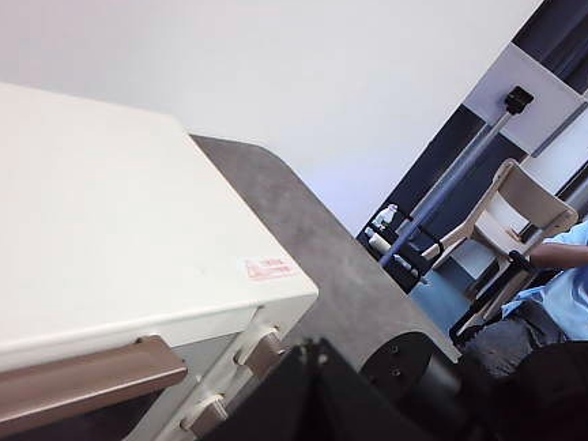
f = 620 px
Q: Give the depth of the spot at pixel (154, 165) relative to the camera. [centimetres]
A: 43.1 centimetres.
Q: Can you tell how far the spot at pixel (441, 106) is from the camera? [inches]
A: 57.8 inches.
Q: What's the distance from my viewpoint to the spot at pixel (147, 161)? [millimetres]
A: 429 millimetres.
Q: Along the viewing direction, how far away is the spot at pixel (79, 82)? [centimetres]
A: 79.4 centimetres.
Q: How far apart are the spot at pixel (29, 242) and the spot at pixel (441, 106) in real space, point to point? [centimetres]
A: 129.5 centimetres.
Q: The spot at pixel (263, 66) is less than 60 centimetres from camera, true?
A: No.
